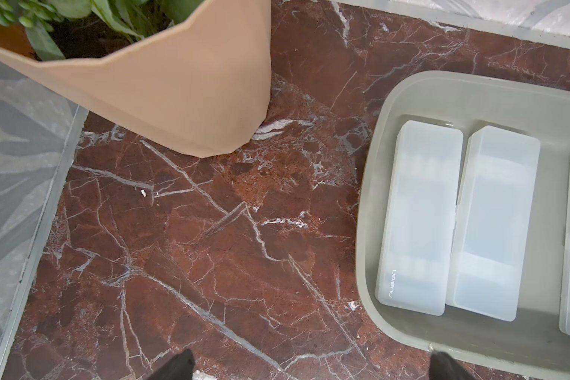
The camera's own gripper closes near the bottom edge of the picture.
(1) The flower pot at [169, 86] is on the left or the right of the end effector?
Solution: The lateral correction needed for the flower pot at [169, 86] is to the left.
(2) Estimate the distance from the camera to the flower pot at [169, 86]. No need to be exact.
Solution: The flower pot at [169, 86] is at a depth of 16 cm.
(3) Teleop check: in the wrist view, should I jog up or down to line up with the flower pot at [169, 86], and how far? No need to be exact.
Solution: The up/down offset of the flower pot at [169, 86] from the tool axis, in the end effector's frame, is 9 cm up.
